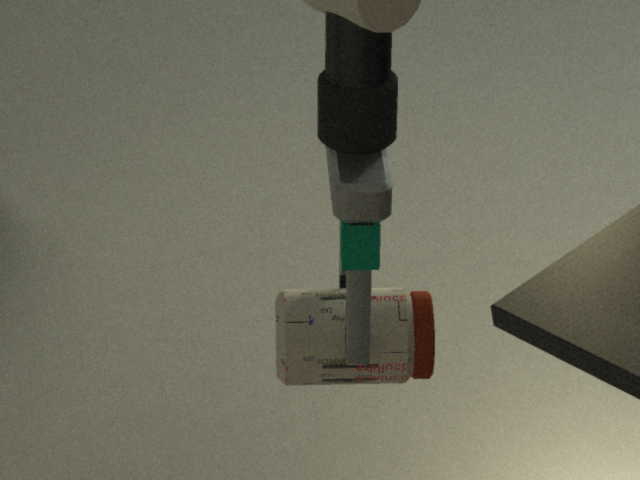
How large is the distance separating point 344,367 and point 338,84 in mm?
217

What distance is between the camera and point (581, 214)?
3265mm

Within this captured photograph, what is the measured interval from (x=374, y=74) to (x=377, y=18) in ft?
0.157

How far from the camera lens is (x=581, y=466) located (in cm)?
269.8

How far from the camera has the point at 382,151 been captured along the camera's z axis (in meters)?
1.230

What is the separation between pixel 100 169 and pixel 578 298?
6.705ft

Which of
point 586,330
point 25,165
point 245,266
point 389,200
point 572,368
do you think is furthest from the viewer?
point 25,165

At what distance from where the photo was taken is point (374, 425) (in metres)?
2.872

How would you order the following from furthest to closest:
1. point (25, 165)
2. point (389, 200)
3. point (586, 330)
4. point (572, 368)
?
point (25, 165)
point (572, 368)
point (586, 330)
point (389, 200)

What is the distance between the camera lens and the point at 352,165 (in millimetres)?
1209

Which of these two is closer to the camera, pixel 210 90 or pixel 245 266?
pixel 245 266

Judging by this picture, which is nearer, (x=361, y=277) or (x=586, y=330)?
(x=361, y=277)

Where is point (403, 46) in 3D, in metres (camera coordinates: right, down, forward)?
(0.184, -0.427, 3.953)

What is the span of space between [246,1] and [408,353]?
10.136ft

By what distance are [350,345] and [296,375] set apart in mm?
53

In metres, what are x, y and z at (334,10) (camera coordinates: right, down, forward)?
(0.010, -0.151, 1.179)

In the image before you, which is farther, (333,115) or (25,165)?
(25,165)

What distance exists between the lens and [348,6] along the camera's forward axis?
116.0cm

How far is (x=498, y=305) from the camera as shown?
1.863 metres

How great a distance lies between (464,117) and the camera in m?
3.641

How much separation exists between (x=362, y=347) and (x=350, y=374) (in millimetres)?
37

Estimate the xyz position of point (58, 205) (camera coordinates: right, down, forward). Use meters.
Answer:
(-0.533, -0.070, 3.653)

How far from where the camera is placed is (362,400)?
293.1 cm
